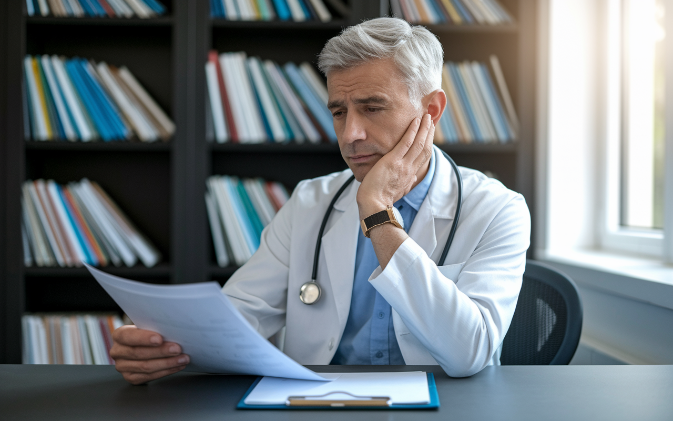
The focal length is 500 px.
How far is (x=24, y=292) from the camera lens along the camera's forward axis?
207 centimetres

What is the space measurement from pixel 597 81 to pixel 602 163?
0.35 metres

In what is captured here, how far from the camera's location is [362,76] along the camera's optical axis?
1.15 metres

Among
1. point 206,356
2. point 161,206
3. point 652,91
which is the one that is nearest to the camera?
point 206,356

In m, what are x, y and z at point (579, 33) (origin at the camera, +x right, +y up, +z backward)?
(1.01, 0.74, -2.10)

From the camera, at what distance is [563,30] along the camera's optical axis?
6.84 feet

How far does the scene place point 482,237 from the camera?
111cm

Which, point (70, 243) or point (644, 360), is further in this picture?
point (70, 243)

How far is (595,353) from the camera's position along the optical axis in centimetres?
155

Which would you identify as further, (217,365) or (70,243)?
(70,243)

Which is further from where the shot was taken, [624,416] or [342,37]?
[342,37]

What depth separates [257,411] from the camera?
0.63 m

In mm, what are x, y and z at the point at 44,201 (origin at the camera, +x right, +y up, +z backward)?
(-1191, 38, -2047)

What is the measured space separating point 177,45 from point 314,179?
0.98 m

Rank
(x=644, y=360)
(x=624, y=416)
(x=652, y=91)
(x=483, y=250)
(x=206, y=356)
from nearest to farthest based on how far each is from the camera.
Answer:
(x=624, y=416)
(x=206, y=356)
(x=483, y=250)
(x=644, y=360)
(x=652, y=91)

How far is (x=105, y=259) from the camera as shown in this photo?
6.86 feet

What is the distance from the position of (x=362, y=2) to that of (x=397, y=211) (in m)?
1.22

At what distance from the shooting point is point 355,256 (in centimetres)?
125

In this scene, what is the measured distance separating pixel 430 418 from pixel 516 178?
1.68 m

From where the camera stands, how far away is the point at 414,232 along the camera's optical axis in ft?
3.88

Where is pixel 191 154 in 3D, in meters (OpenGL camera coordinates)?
(-0.59, 0.23, -2.05)

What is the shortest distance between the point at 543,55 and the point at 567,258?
0.85 metres

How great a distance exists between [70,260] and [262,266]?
3.84ft
